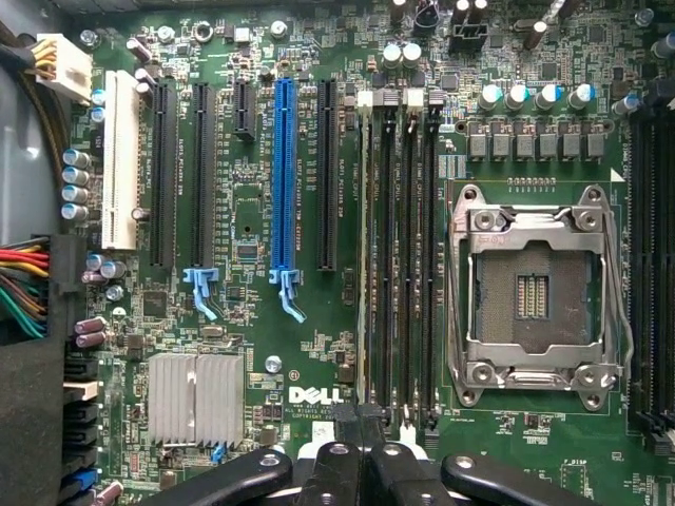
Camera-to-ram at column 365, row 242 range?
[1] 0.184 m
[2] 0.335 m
1
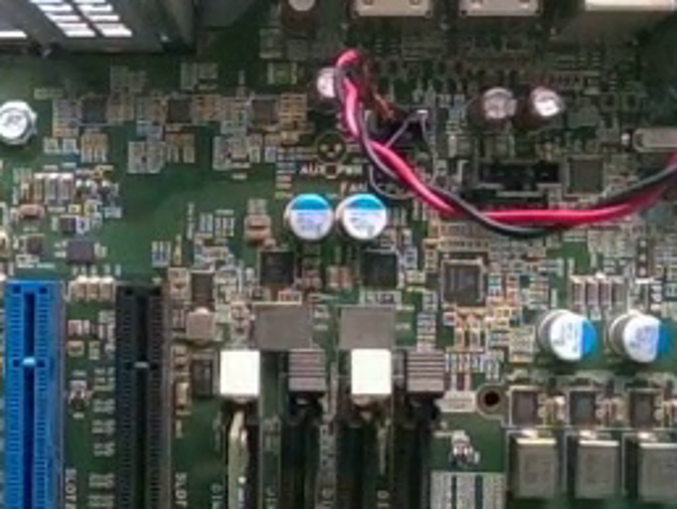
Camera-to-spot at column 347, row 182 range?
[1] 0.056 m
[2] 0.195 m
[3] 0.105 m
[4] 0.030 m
2
